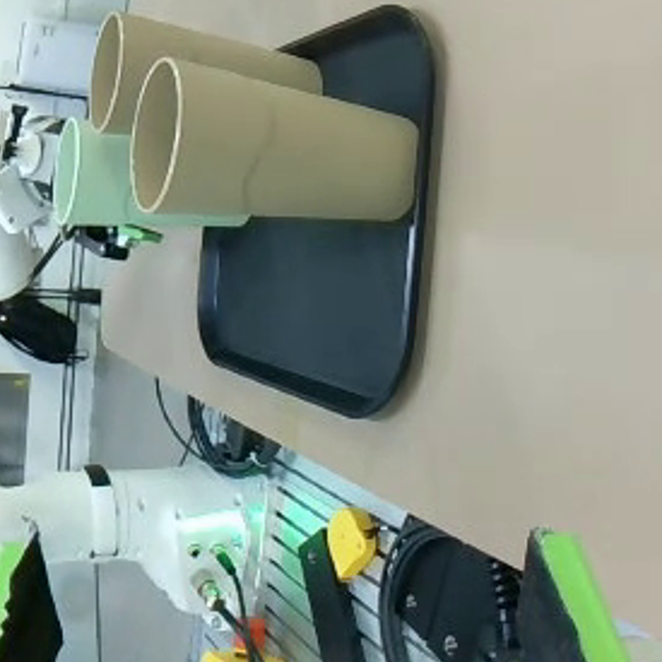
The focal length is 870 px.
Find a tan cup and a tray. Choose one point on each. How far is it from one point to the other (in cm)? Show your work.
Tan cup: at (225, 145), depth ~ 44.4 cm
Tray: at (309, 302), depth ~ 63.3 cm
Gap across the image ~ 9.4 cm
Depth gap = 63.3 - 44.4 = 18.9 cm
Straight-line distance = sqrt(gap across the image**2 + depth gap**2) = sqrt(9.4**2 + 18.9**2) = 21.1 cm
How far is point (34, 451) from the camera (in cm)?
443.9
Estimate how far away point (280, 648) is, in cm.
95.4
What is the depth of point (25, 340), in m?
4.154
